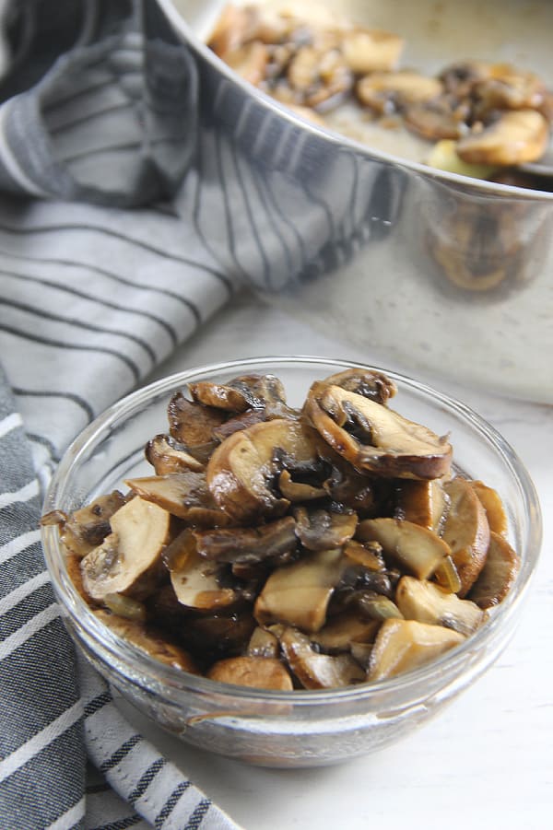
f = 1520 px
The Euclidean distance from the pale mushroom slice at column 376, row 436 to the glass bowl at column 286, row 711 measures 71 millimetres.
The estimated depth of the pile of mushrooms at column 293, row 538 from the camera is 339 millimetres.
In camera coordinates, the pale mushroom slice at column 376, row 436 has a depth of 357 millimetres.
